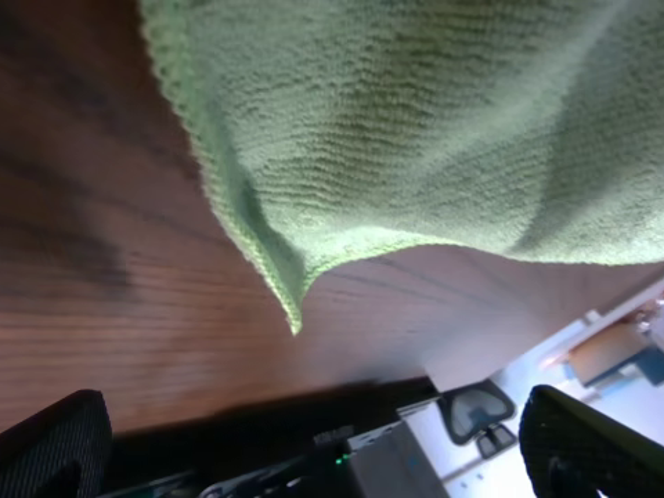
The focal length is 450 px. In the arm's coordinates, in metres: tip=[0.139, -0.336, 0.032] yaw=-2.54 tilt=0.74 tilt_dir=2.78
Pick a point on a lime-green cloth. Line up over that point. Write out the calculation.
Lime-green cloth: at (511, 129)
Spot straight below the gripper: (227, 257)
Error right in the picture ≈ 0.055 m
Error up in the picture ≈ 0.039 m
Picture right, in the arm's axes = (cos(yaw), sin(yaw)) = (cos(-2.54), sin(-2.54)) = (-0.824, -0.566)
Picture up, in the arm's axes = (-sin(yaw), cos(yaw)) = (0.566, -0.824)
Move = error right · picture right + error up · picture up = 0.055 · (-0.824, -0.566) + 0.039 · (0.566, -0.824) = (-0.023, -0.063) m
Goal = tip + move = (0.139, -0.336) + (-0.023, -0.063) = (0.116, -0.399) m
Distance to move = √((-0.023)² + (-0.063)²) = 0.067 m
Lined up already (within 0.02 m)? 0.067 ≥ 0.02, so no
